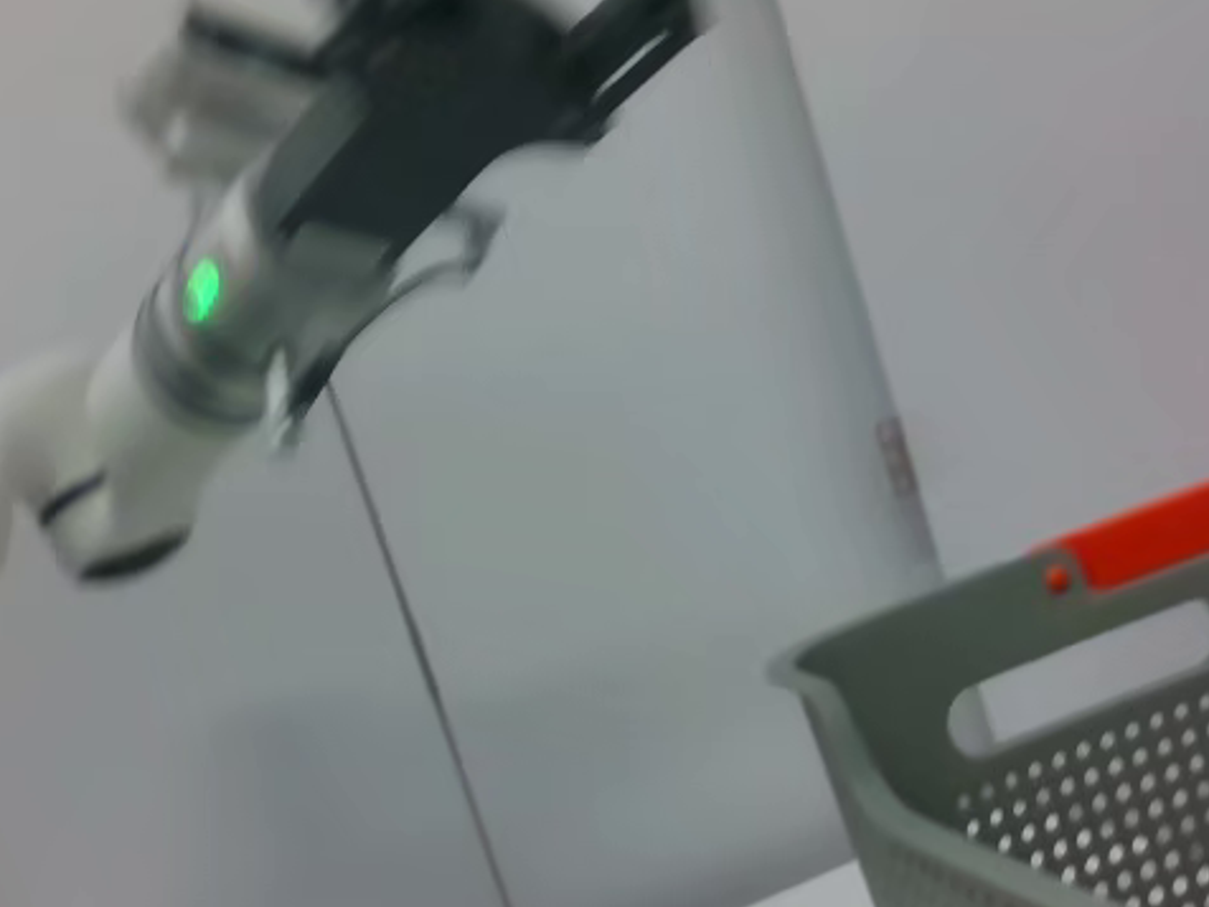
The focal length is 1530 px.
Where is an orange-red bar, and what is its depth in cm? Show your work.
Pixel: (1174, 529)
Edge pixels: (1163, 499), (1186, 561)
Apparent size = √((1186 - 1163)² + (561 - 499)²) = 66 px
True size ≈ 2.5 cm
Depth = focal length × true size / apparent size = 1530 × 2.5 / 66 = 58.0 cm
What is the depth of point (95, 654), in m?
0.80
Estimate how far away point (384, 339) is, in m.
0.82
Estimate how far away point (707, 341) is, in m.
0.85
